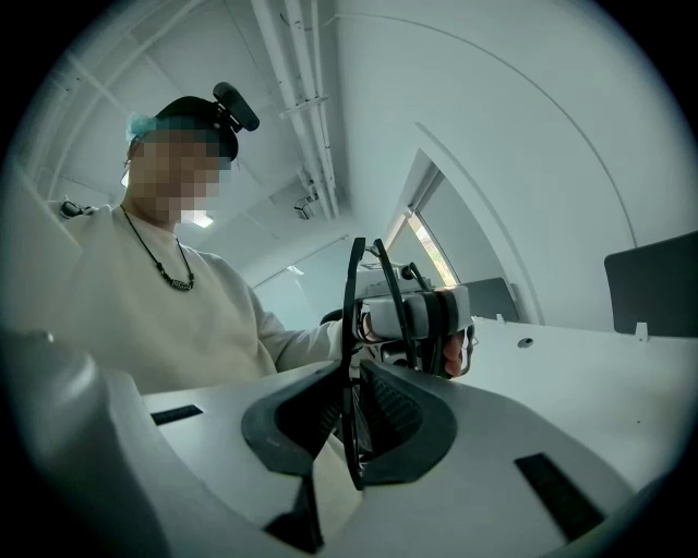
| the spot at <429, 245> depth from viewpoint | 149.6 cm |
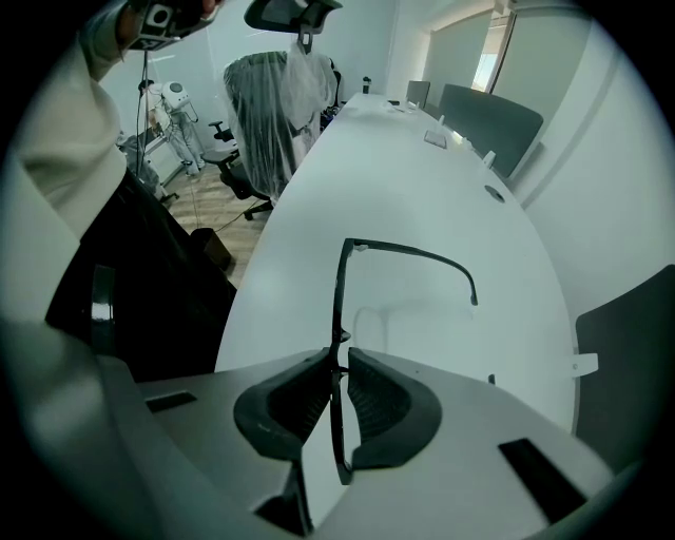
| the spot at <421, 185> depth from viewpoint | 27.0 cm |
